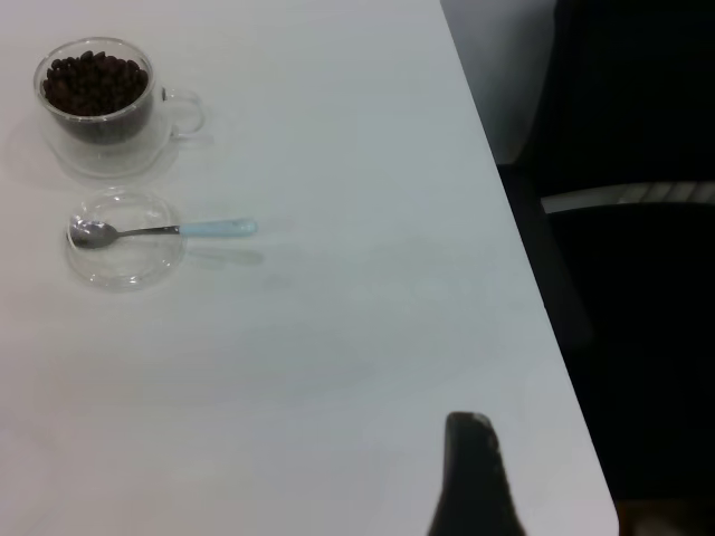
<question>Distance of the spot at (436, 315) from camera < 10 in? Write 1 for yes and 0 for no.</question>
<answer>0</answer>
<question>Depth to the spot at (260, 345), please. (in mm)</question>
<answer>roughly 498 mm</answer>
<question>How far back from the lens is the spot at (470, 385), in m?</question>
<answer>roughly 0.500 m</answer>
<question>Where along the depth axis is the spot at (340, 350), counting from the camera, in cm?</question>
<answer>roughly 50.3 cm</answer>
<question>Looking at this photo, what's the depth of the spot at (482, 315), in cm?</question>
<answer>roughly 53.1 cm</answer>
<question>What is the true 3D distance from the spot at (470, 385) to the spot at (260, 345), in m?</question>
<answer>roughly 0.157 m</answer>
